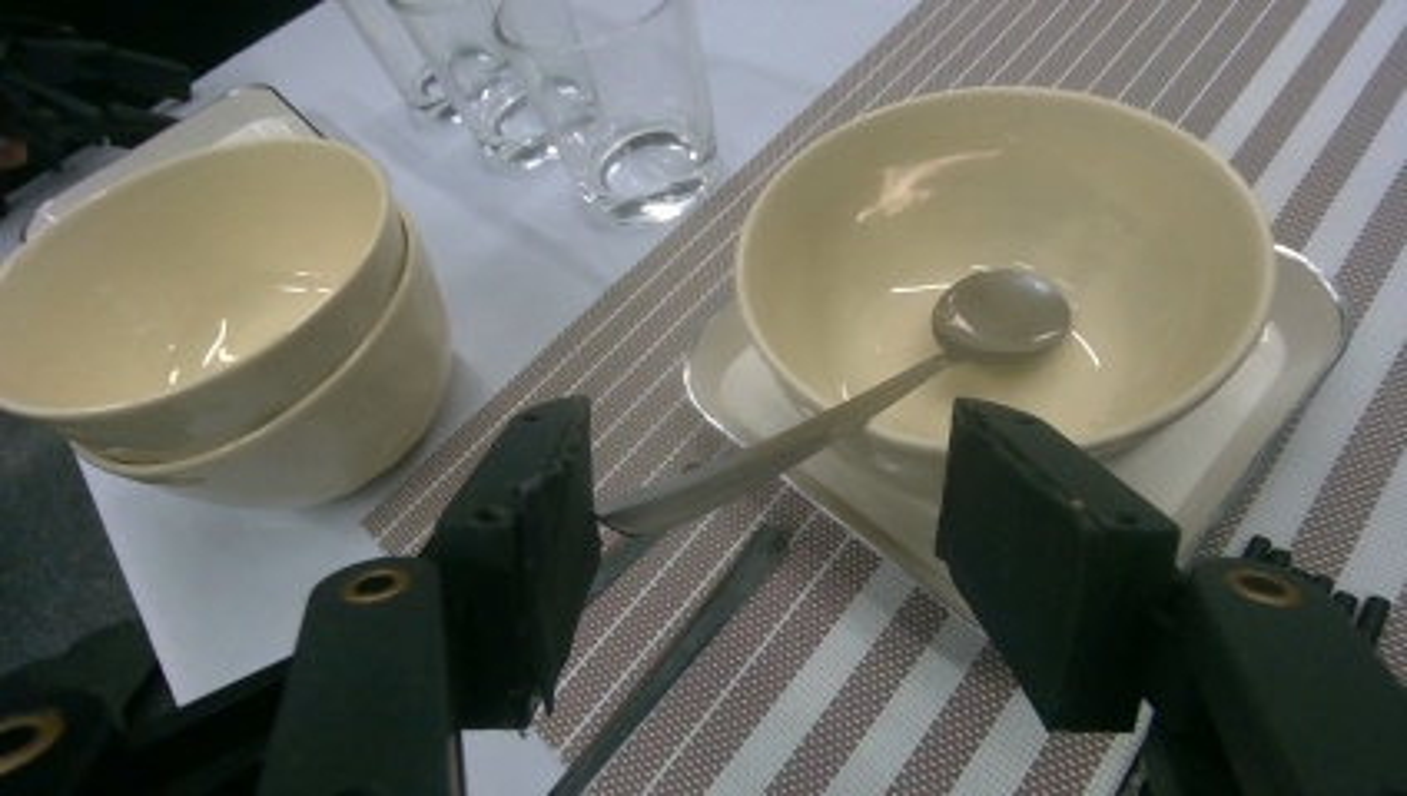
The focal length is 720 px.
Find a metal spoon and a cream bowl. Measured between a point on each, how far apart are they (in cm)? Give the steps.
Metal spoon: pixel (1000, 310), depth ≈ 21.3 cm
Cream bowl: pixel (1013, 250), depth ≈ 22.4 cm
Difference in the image plane ≈ 2.2 cm
Depth difference = 22.4 - 21.3 = 1.1 cm
Total distance = √(difference in the image plane² + depth difference²) = √(2.2² + 1.1²) = 2.5 cm
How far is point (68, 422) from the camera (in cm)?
17.9
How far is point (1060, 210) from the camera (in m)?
0.212
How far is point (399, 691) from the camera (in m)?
0.055
